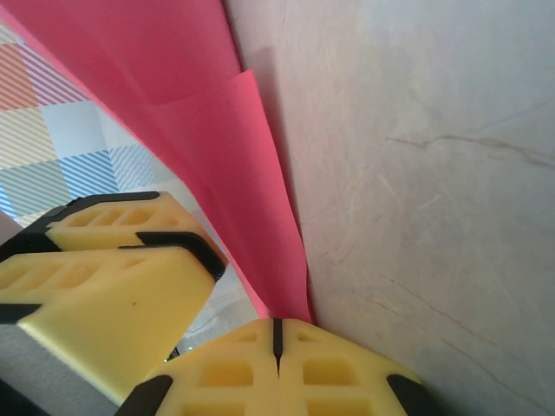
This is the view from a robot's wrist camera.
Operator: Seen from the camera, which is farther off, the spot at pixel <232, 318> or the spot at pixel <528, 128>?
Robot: The spot at pixel <232, 318>.
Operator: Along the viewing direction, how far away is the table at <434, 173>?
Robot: 48 mm.
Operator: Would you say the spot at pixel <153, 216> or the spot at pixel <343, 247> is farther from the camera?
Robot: The spot at pixel <153, 216>.
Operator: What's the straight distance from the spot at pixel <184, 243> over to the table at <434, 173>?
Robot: 67 mm.
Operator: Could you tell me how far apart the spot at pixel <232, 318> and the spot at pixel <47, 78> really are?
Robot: 538 mm.
